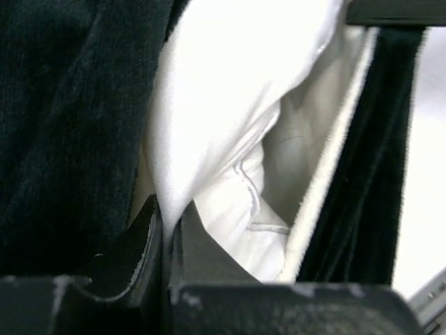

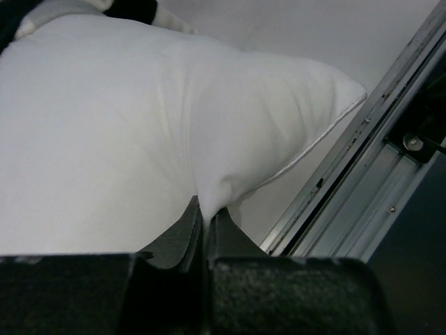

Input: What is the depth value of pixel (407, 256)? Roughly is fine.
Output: 15 in
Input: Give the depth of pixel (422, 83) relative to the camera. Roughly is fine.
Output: 16 in
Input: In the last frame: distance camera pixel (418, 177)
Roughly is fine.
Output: 16 in
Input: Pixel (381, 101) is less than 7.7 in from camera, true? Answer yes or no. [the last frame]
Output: No
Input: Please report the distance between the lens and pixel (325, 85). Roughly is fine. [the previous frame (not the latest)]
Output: 10 in
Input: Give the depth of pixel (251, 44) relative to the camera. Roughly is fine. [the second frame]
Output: 17 in
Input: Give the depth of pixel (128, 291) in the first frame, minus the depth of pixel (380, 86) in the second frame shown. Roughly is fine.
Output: -14 in
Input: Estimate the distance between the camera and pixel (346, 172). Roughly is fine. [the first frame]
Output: 9 in
